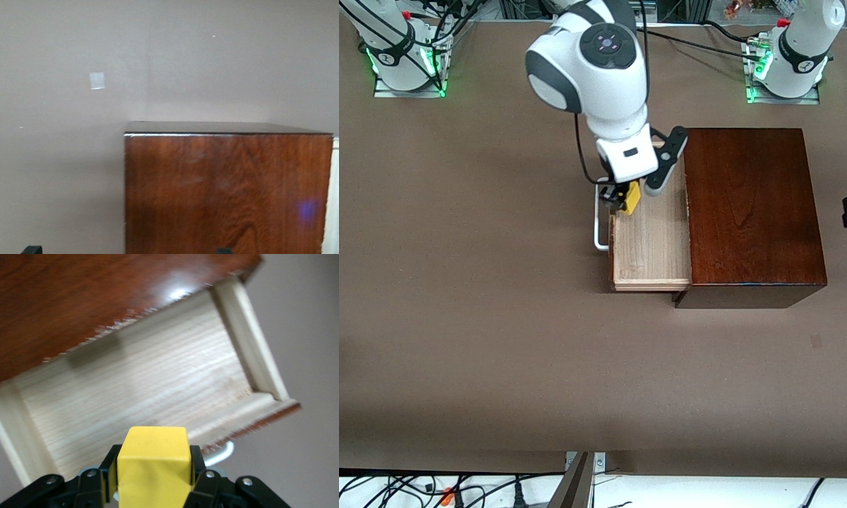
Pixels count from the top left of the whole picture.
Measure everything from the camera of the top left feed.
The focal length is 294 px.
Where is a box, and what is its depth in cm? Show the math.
Pixel: (222, 217)
Edges: (125, 222), (324, 222)
Span in pixels = 324 - 125 = 199 px
Real span: about 25.1 cm
Depth = focal length * real span / span in pixels = 294 * 25.1 / 199 = 37.1 cm
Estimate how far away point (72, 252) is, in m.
0.58
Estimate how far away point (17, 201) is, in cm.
56.0
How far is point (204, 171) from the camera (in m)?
0.35
